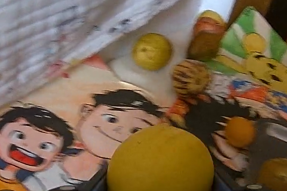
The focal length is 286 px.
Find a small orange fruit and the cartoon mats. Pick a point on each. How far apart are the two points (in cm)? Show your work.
Small orange fruit: at (239, 130), depth ≈ 31.1 cm
Cartoon mats: at (35, 146), depth ≈ 24.0 cm
Offset across the image ≈ 20.2 cm
Depth offset = 31.1 − 24.0 = 7.1 cm
Total distance = √(offset across the image² + depth offset²) = √(20.2² + 7.1²) = 21.4 cm
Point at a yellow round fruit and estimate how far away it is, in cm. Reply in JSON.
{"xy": [159, 179], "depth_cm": 12.0}
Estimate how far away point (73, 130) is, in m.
0.273
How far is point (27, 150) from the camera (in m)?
0.233
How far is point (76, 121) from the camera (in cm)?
28.5
